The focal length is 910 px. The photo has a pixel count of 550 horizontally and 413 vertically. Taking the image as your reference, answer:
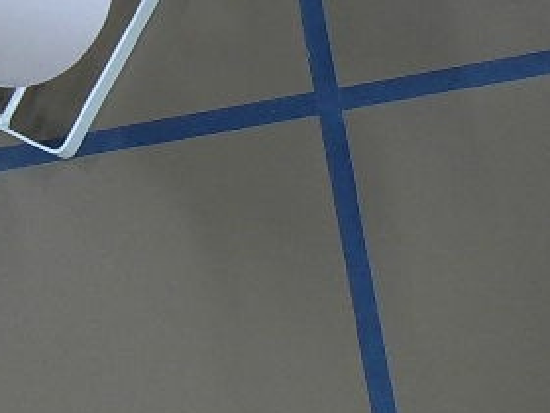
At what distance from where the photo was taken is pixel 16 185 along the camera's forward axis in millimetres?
392

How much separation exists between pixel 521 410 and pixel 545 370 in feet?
0.06

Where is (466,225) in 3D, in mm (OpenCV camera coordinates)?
(80, 8, 375)

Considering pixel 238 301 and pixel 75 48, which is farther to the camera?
pixel 238 301

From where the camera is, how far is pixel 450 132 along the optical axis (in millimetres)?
379

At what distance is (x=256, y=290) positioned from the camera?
0.38 m

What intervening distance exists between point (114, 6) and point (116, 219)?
0.294 ft

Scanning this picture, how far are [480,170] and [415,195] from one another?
0.096 ft

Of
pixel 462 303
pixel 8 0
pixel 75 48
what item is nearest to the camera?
pixel 8 0

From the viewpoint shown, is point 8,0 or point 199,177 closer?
point 8,0

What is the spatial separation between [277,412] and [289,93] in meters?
0.13

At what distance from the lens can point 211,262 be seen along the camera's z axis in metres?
0.38

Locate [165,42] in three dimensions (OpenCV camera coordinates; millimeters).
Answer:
(-46, -69, 393)

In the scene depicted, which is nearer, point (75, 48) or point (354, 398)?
point (75, 48)

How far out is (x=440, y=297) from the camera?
373 mm

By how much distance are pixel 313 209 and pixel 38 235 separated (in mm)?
115

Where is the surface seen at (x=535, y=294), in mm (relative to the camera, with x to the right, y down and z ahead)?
(108, 36, 370)

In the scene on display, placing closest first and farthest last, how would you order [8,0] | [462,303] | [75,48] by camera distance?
[8,0], [75,48], [462,303]

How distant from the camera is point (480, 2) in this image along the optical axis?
15.09 inches

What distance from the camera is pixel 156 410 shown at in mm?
379

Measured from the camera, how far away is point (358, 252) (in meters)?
0.38

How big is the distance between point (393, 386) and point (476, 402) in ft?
0.11

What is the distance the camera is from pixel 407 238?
1.236 feet
